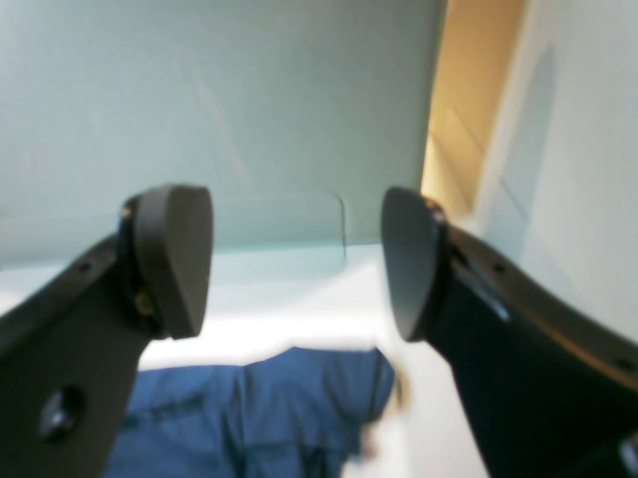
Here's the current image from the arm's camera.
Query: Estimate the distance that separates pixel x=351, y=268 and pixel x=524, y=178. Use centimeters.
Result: My estimate is 22.9 centimeters.
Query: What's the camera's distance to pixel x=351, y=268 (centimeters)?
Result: Depth: 50.6 centimeters.
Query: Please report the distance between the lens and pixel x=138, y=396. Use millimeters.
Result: Somewhere near 366 millimeters.
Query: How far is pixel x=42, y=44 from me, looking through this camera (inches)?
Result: Around 13.2 inches.
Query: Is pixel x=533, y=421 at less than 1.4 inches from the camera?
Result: No.
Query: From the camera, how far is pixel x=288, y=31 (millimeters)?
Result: Depth: 341 millimeters.
